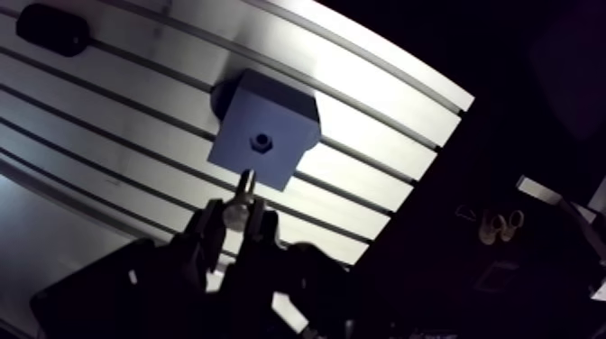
Prompt: What depth would a depth sensor at the camera report for pixel column 241, row 222? Tell me briefly.
Response: Somewhere near 168 millimeters.

Prompt: At what distance from the camera does pixel column 362, row 134 appear? Tell me briefly.
Response: It's roughly 361 millimeters from the lens.

Prompt: What's the spatial distance between pixel column 564, row 200 and pixel column 462, row 293? Tell me briefly.
Response: 881 millimeters or so.

Prompt: How much distance separates the camera from pixel column 136, row 222? Tell me briefly.
Response: The camera is 423 millimeters from pixel column 136, row 222.

Prompt: What's the distance from my viewpoint to pixel column 455, row 305? Tell me briefly.
Response: Somewhere near 2021 millimeters.

Prompt: Does pixel column 307, row 123 or pixel column 462, row 293 sit farther from the camera? Tell me briefly.
Response: My answer is pixel column 462, row 293.

